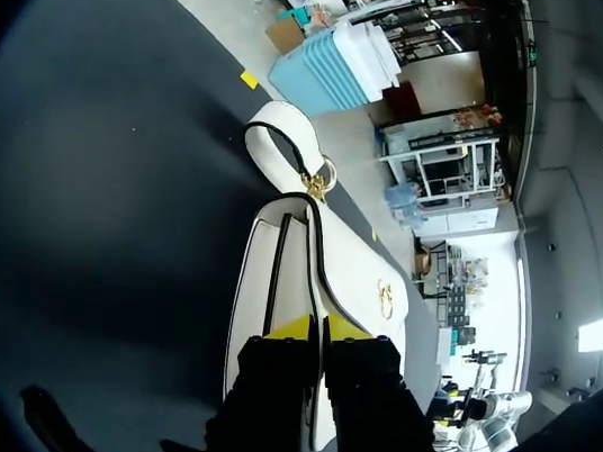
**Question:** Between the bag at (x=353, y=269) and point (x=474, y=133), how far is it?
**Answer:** About 345.6 cm.

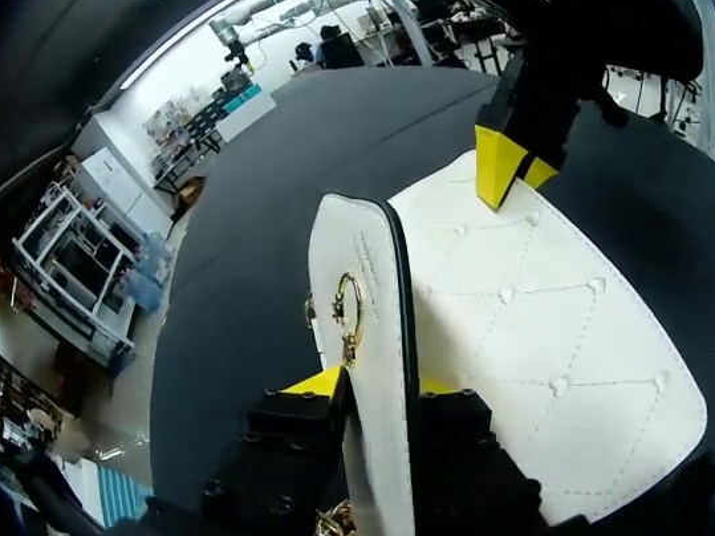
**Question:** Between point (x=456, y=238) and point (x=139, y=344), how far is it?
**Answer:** About 329.8 cm.

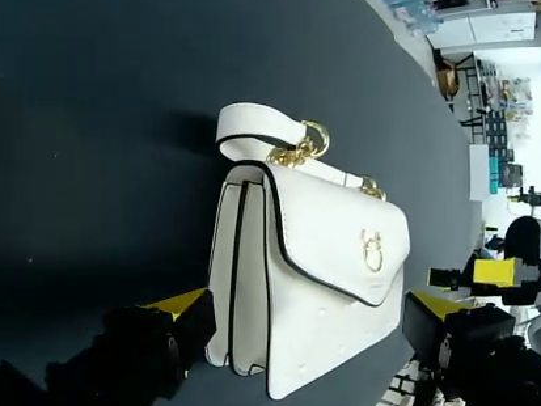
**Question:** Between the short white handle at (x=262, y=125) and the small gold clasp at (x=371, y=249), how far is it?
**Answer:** About 12.7 cm.

